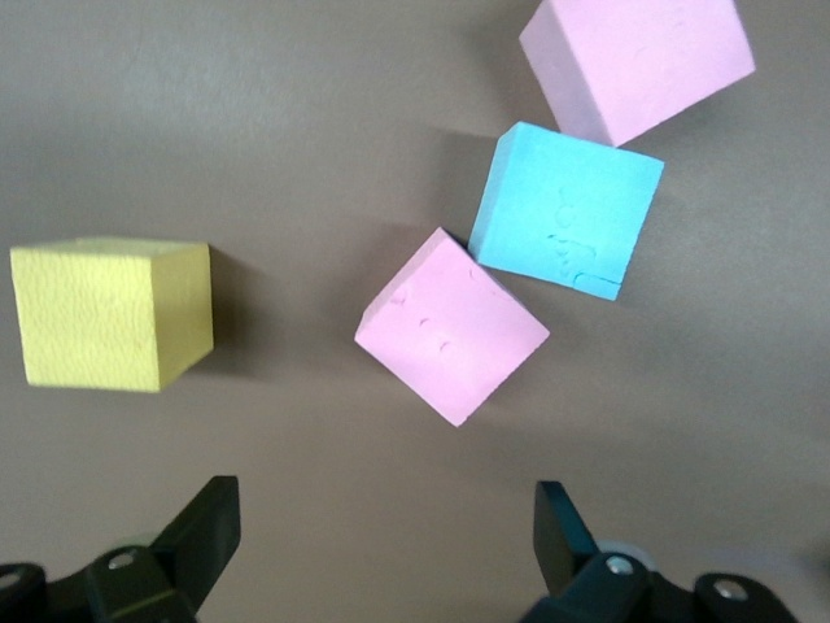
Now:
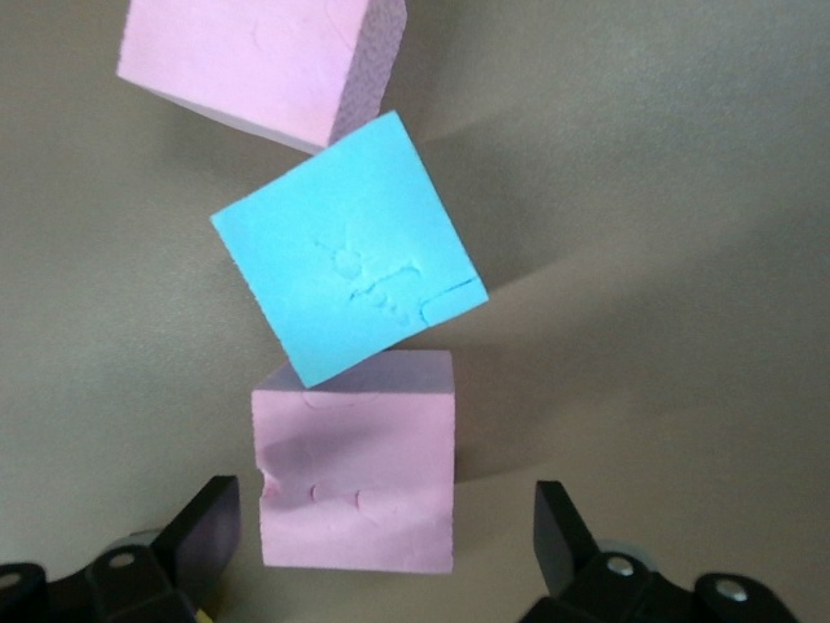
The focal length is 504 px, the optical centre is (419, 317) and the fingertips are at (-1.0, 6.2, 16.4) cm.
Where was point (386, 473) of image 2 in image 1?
[474, 345]
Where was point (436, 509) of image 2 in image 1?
[481, 386]
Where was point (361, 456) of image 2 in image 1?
[470, 324]
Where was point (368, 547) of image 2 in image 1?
[425, 376]
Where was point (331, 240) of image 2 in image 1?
[568, 197]
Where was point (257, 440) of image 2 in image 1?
[421, 267]
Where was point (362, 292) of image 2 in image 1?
[557, 239]
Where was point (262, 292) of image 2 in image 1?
[509, 190]
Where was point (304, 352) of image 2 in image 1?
[496, 241]
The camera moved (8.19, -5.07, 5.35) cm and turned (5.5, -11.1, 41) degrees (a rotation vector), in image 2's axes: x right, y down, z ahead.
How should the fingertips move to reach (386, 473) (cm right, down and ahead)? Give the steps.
Same point in image 1: (474, 345)
Lens distortion: small
Without the rotation = (474, 345) rotated by (-5.5, 11.1, -41) degrees = (591, 312)
Shift in x = 591 − 386 = 205 px
Pixels from centre = 591 − 419 = 172 px
Depth = (focal length × move right − pixels from centre × move ahead) ÷ shift = (504 × 8.19 − 172 × 5.35) ÷ 205 = (4127.76 − 920.2) ÷ 205 = 3207.56 ÷ 205 = 15.6 cm
Right of the camera = (x − centre x) × depth ÷ focal length = (386 − 419) × 15.6 ÷ 504 = -1.0 cm
Down from the camera = (y − centre y) × depth ÷ focal length = (473 − 317) × 15.6 ÷ 504 = 4.8 cm
From the fingertips = (right, down, depth) − fingertips = (-1.0, 4.8, 15.6) − (-1.0, 6.2, 16.4) = (0.0, -1.4, -0.8) cm
Between the fingers? maybe
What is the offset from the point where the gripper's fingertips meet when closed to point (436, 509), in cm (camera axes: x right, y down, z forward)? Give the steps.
Same point in image 1: (481, 386)
Lens distortion: small
Without the rotation = (481, 386) rotated by (-5.5, 11.1, -41) degrees = (627, 340)
Shift in x = 627 − 436 = 191 px
Pixels from centre = 627 − 419 = 208 px
Depth = (focal length × move right − pixels from centre × move ahead) ÷ shift = (504 × 8.19 − 208 × 5.35) ÷ 191 = (4127.76 − 1112.8) ÷ 191 = 3014.96 ÷ 191 = 15.8 cm
Right of the camera = (x − centre x) × depth ÷ focal length = (436 − 419) × 15.8 ÷ 504 = 0.5 cm
Down from the camera = (y − centre y) × depth ÷ focal length = (509 − 317) × 15.8 ÷ 504 = 6.0 cm
From the fingertips = (right, down, depth) − fingertips = (0.5, 6.0, 15.8) − (-1.0, 6.2, 16.4) = (1.5, -0.2, -0.6) cm
Between the fingers? yes
